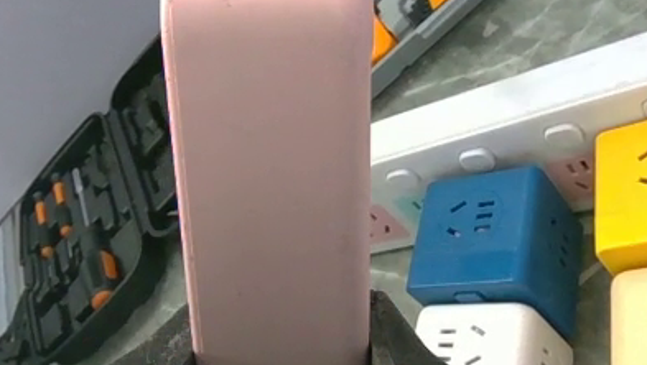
**Tell me if the point at x=618, y=334 is farther away than the point at x=127, y=224. (Y/N)**
N

**Estimate how far from the lens the point at x=344, y=175 is. Give it in inches. Leave out the unit.**
3.8

**Where along the depth axis is the point at x=185, y=364, counting from the camera? Give it in inches. Leave out the unit.**
4.1

**am i right that the point at x=102, y=46 is further from camera than the point at x=53, y=295
(Y/N)**
Y

**depth of the point at x=346, y=176
Give it in inches. Leave out the unit.**
3.8

